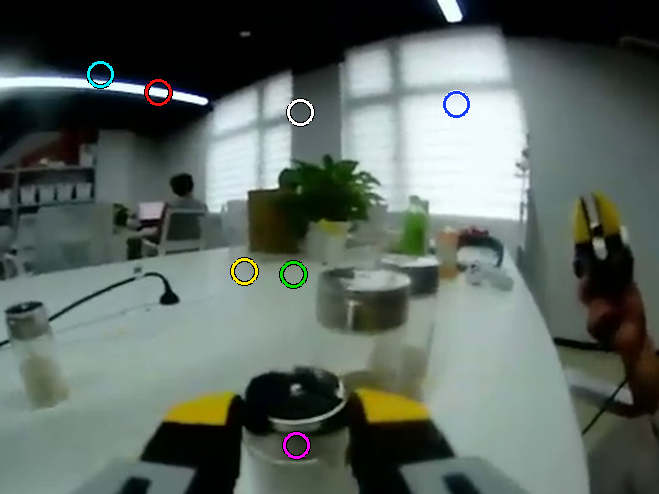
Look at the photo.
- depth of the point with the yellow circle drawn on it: 78 centimeters
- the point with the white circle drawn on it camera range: 312 centimeters
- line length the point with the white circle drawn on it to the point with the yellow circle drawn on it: 283 centimeters
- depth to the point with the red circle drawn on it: 294 centimeters
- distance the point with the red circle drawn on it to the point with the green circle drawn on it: 361 centimeters
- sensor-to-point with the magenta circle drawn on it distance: 9 centimeters
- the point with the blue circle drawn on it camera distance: 218 centimeters
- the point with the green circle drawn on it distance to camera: 77 centimeters
